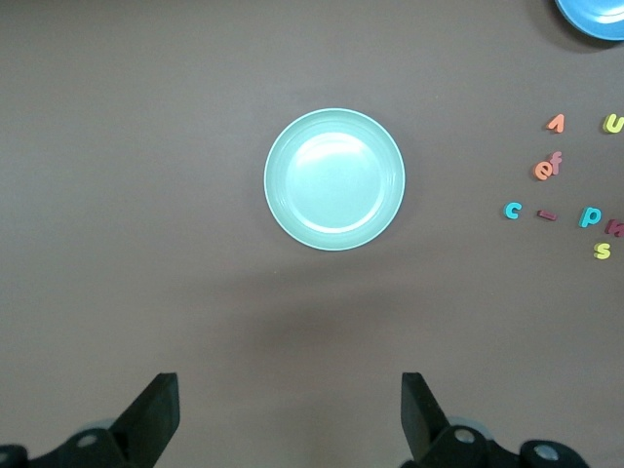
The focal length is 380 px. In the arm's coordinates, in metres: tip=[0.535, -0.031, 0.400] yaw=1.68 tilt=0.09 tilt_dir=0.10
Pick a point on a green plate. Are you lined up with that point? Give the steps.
Green plate: pixel (334, 171)
Going straight down, the gripper lands at: (308, 233)
Gap right in the image ≈ 0.041 m
Gap up in the image ≈ 0.088 m
Image right, in the arm's axes = (cos(yaw), sin(yaw)) = (cos(1.68), sin(1.68)) = (-0.109, 0.994)
Image up, in the arm's axes = (-sin(yaw), cos(yaw)) = (-0.994, -0.109)
Move = gap right × image right + gap up × image up = 0.041 × (-0.109, 0.994) + 0.088 × (-0.994, -0.109) = (-0.092, 0.031) m
New position = tip + move = (0.535, -0.031) + (-0.092, 0.031) = (0.443, 0.000) m
Length of the move = √((-0.092)² + 0.031²) = 0.097 m
Lined up (within 0.02 m)? 0.097 ≥ 0.02, so no
